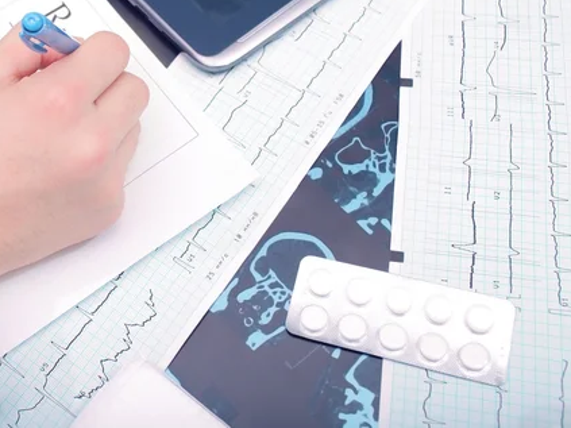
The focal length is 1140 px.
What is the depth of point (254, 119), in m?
0.530
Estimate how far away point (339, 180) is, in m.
0.513
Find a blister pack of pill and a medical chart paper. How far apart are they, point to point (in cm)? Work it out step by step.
Blister pack of pill: pixel (402, 319), depth ≈ 48.1 cm
Medical chart paper: pixel (154, 170), depth ≈ 51.4 cm
Difference across the image ≈ 12.2 cm
Depth difference = 51.4 - 48.1 = 3.3 cm
Total distance = sqrt(difference across the image^2 + depth difference^2) = sqrt(12.2^2 + 3.3^2) = 12.6 cm
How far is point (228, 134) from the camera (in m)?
0.527
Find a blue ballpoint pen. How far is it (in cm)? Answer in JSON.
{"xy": [45, 35], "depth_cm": 46.9}
